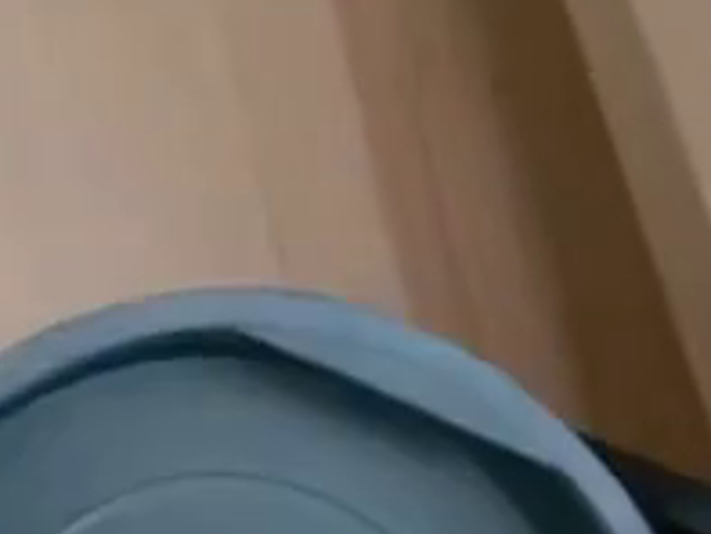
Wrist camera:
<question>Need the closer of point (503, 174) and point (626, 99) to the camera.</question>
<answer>point (626, 99)</answer>
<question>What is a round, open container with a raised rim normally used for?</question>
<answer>It is normally used for holding things, such as food or small items.</answer>
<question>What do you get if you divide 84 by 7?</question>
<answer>Twelve</answer>
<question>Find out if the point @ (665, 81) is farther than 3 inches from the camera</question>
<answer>yes</answer>
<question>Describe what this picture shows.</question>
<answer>A close-up of part of a round, blue-grey object with a raised rim, against a light brown wooden surface with a darker shadowed band.</answer>
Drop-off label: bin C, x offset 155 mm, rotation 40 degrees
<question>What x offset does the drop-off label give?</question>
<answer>The label gives an x offset of 155 mm.</answer>
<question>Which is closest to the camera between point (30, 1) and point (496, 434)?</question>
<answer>point (496, 434)</answer>
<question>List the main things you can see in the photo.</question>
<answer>A round blue-grey object, a wooden surface, a dark object at the edge</answer>
